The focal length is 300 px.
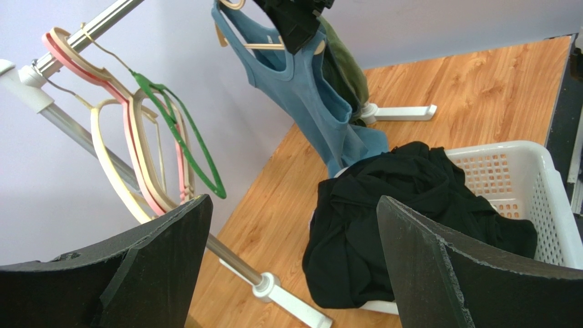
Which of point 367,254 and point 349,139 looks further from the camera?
point 349,139

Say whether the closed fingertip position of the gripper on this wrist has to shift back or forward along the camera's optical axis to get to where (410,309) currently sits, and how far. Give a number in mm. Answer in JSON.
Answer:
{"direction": "back", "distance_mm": 43}

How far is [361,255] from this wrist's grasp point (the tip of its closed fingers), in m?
0.319

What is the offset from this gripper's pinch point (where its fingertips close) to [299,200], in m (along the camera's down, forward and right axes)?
(0.070, 0.634, 0.011)

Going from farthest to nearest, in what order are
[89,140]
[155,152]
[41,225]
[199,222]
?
[155,152], [41,225], [89,140], [199,222]

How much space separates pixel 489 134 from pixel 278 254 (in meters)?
0.524

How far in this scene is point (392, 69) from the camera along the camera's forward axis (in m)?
0.931

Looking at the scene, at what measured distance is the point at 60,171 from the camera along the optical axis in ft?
2.037

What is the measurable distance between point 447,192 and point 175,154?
653 mm

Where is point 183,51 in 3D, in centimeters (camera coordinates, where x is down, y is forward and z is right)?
(-30.3, 77.1, -29.5)

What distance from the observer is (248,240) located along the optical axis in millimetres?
794

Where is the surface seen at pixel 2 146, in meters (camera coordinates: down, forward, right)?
(-0.040, 0.561, -0.560)

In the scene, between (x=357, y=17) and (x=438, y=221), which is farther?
(x=357, y=17)

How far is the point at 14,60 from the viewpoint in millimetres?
571

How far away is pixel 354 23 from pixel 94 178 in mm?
875

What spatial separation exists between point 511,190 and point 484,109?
0.774 ft

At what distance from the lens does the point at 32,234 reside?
600mm

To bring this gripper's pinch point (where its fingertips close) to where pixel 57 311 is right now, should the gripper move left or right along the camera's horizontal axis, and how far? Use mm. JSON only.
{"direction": "left", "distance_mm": 45}

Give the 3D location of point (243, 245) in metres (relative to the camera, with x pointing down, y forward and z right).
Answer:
(0.211, 0.790, -0.138)

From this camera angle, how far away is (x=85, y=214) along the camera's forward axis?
65.8 cm

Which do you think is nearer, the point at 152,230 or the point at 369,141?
the point at 152,230

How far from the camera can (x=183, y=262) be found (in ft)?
0.367

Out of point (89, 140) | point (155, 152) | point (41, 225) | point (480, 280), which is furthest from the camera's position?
point (155, 152)

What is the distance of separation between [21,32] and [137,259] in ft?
2.470

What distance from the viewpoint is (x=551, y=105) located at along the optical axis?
0.559 metres

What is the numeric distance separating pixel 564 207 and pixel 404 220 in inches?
14.83

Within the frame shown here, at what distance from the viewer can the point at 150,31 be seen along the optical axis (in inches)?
28.08
